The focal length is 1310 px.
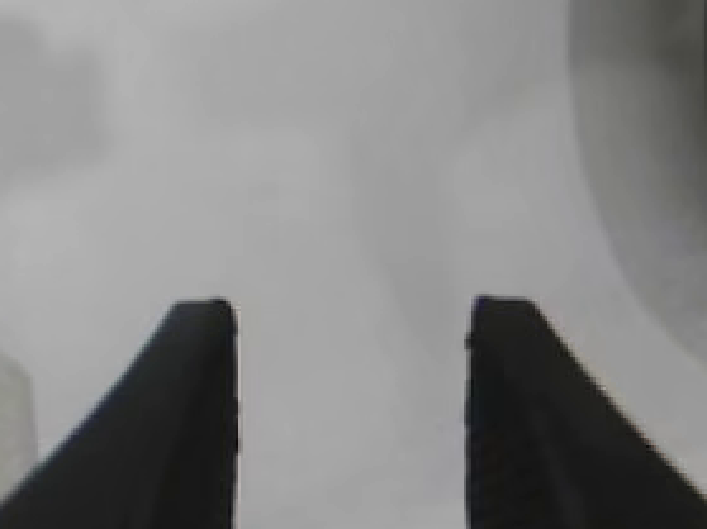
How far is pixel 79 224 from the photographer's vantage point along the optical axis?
0.235 m

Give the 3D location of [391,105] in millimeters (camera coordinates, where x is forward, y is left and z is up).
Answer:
(263, -8, 32)

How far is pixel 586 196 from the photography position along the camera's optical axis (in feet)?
0.978

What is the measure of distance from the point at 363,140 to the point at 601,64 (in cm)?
6.3

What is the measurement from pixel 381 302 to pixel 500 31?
0.204ft

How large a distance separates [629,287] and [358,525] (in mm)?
85

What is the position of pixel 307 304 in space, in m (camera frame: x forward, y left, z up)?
(0.267, 0.009, -0.008)

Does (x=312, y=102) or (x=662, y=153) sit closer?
(x=312, y=102)

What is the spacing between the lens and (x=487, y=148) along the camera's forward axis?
279 millimetres

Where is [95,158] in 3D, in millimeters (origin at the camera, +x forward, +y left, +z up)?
(233, 46, 19)

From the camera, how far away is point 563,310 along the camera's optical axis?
305 millimetres

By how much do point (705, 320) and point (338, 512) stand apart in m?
0.108

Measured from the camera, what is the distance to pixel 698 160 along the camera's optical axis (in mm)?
313

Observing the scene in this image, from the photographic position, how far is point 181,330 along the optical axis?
0.113 meters

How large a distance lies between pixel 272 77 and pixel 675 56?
0.344 feet

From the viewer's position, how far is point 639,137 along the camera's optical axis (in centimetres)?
30.1

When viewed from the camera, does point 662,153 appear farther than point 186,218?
Yes

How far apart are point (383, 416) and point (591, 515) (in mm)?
201

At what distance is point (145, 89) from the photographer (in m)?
0.234

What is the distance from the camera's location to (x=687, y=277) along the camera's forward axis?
323mm
